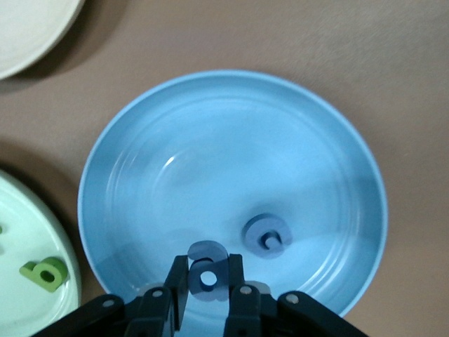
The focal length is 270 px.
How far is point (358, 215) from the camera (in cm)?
17.6
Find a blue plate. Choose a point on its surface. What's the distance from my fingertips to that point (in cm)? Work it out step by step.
Where the fingertips would meet: pixel (208, 268), depth ~ 16.4 cm
Blue plate: pixel (212, 150), depth ~ 18.4 cm
Forward = object depth - fingertip depth = 18.4 - 16.4 = 2.0 cm
Right of the fingertips ~ 0.2 cm
Down from the fingertips ~ -7.3 cm
Total distance = sqrt(forward**2 + right**2 + down**2) = sqrt(2.0**2 + 0.2**2 + (-7.3)**2) = 7.6 cm
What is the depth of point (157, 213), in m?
0.20
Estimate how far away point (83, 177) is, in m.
0.18
